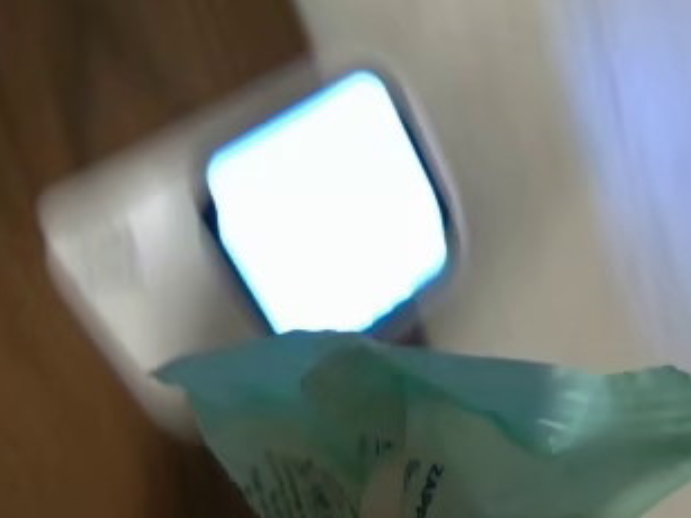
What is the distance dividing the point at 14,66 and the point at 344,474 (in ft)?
0.74

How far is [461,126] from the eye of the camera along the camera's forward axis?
12.51 inches

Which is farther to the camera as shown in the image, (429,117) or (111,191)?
(429,117)

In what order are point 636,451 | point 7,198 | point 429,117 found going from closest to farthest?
point 636,451, point 7,198, point 429,117

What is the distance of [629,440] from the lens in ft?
0.26

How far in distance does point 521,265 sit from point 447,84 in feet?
0.28

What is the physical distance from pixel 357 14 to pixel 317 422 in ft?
0.89

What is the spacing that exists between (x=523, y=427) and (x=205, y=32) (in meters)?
0.28

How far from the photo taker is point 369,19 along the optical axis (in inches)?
12.95

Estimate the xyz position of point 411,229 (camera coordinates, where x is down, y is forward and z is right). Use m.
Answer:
(-0.010, 0.268, 0.025)

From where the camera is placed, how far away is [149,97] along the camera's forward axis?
0.980 feet

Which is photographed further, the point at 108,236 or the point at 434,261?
the point at 434,261

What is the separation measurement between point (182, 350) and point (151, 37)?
134mm

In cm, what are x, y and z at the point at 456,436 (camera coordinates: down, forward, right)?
(2.0, 7.9, 1.3)

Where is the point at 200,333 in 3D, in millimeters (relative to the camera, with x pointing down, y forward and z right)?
(24, 237, -45)

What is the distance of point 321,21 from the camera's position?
0.35m

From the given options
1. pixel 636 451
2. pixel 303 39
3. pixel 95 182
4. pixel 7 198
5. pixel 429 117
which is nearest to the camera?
pixel 636 451

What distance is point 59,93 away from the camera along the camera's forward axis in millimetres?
276

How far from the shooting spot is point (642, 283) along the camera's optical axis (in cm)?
28.9

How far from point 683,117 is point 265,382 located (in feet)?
0.70

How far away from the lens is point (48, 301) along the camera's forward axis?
266 millimetres

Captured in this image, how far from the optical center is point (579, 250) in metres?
0.30

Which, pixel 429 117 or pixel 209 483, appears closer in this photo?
pixel 209 483
